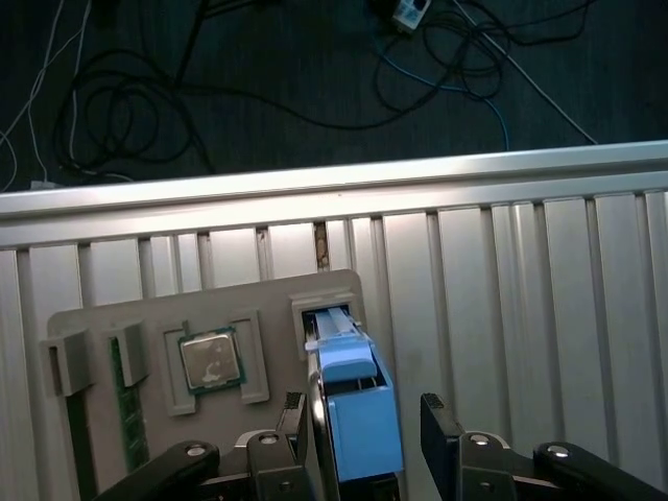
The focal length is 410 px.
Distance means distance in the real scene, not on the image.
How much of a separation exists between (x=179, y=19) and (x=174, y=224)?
1090 millimetres

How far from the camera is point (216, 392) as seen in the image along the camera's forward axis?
273 mm

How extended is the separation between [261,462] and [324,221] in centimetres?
20.7

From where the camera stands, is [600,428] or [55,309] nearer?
[55,309]

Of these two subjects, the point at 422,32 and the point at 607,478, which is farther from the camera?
the point at 422,32

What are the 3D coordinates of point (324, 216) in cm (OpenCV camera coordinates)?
(-0.7, -2.8, 29.0)

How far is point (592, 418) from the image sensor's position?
0.984ft

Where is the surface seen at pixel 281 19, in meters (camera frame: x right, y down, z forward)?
(-0.147, -0.660, 1.143)

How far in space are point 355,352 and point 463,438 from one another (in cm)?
3.8

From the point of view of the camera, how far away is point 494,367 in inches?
11.65

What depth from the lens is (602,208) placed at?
304mm

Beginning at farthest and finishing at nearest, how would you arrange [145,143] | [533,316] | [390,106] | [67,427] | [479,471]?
[390,106] > [145,143] > [533,316] > [67,427] > [479,471]

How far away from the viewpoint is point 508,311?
298 mm

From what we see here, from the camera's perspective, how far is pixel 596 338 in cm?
30.1

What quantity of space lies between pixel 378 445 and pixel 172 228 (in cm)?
21.3

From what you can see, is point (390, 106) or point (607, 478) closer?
point (607, 478)

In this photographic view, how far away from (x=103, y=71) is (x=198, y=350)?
114.2 centimetres

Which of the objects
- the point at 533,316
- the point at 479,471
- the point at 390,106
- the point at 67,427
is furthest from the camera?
the point at 390,106

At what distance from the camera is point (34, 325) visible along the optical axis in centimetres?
27.4

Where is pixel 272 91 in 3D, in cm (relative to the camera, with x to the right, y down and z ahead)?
(-16.9, -45.6, 113.8)

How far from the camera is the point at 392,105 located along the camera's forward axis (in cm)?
117.5

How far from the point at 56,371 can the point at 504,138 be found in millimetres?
1240

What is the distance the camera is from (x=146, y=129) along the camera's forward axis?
110.6 cm
